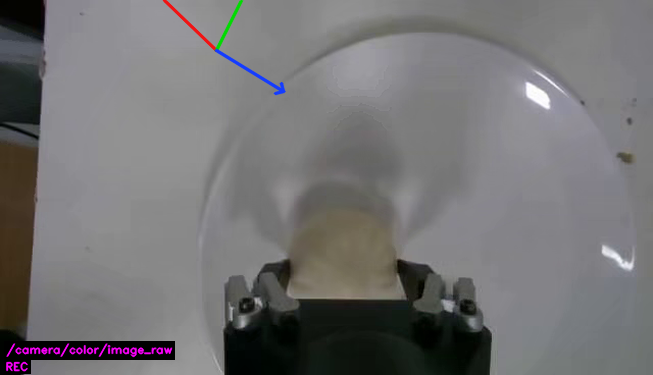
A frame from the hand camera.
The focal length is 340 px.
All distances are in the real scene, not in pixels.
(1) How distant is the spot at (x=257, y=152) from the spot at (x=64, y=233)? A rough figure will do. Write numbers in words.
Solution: Fifteen centimetres.
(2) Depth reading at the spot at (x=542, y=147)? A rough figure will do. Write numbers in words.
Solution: Twenty-five centimetres.
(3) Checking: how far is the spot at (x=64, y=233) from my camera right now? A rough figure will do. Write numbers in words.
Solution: Twenty-three centimetres.
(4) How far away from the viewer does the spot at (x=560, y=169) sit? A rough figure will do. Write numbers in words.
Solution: Twenty-five centimetres.
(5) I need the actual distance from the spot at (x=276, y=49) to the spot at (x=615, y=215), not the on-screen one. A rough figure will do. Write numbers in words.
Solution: Twenty-eight centimetres.
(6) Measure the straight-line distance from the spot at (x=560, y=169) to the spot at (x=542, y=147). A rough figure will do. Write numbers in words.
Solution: Two centimetres.
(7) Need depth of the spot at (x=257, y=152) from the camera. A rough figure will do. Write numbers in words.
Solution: Twenty-four centimetres.
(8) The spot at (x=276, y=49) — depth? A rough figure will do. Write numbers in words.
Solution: Twenty-four centimetres.
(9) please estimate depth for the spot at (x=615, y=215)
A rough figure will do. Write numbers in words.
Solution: Twenty-four centimetres.
